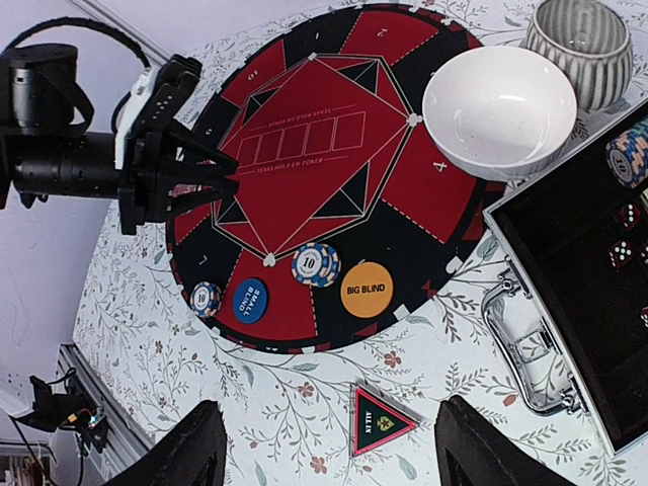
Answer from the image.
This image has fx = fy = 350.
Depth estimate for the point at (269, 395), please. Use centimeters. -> 31.6 centimeters
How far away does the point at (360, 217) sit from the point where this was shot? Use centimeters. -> 32.1 centimeters
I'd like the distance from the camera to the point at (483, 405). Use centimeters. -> 22.2 centimeters
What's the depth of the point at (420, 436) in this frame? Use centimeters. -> 23.7 centimeters
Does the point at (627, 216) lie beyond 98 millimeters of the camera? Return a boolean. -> true
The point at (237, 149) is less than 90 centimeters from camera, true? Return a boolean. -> true
